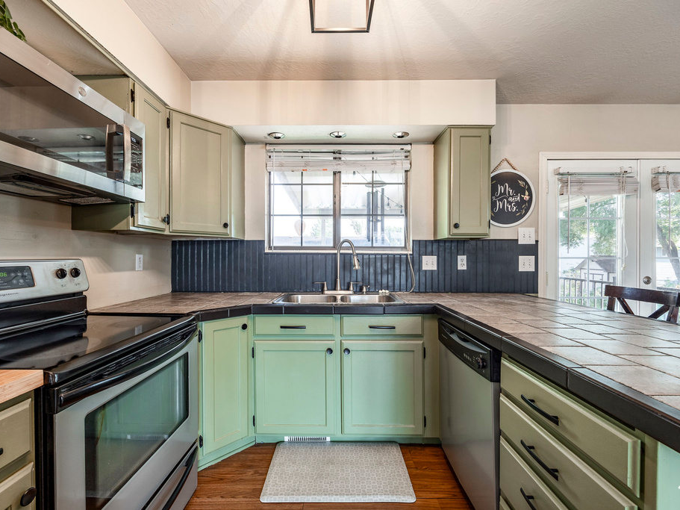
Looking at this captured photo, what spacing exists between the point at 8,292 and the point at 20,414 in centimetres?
63

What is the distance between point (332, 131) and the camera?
231cm

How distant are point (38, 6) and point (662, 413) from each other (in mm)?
2106

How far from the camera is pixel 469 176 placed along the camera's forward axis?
230 centimetres

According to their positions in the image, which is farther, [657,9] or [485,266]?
[485,266]

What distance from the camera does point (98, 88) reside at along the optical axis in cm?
158

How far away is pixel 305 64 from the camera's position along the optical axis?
2.05 m

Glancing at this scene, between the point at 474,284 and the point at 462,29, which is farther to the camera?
the point at 474,284

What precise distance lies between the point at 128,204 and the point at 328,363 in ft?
4.54

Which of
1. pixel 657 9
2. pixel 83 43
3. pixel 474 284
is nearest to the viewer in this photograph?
pixel 83 43

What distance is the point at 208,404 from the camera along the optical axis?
1.73 m

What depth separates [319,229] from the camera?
8.69 feet

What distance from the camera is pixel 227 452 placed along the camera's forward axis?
1848mm

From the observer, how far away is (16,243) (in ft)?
4.20

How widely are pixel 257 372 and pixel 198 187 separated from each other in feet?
4.00

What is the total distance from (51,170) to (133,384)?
739mm

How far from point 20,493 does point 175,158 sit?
66.6 inches

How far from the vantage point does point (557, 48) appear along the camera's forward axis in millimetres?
1946

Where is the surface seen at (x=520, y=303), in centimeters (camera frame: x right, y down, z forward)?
(110, 30, 203)

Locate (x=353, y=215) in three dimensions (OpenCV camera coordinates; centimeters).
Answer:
(10, -32, 266)

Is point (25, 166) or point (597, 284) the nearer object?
point (25, 166)

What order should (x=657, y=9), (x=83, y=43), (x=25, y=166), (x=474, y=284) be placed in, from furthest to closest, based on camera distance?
1. (x=474, y=284)
2. (x=657, y=9)
3. (x=83, y=43)
4. (x=25, y=166)

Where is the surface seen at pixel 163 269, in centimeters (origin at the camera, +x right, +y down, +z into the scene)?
(-133, 11, 241)
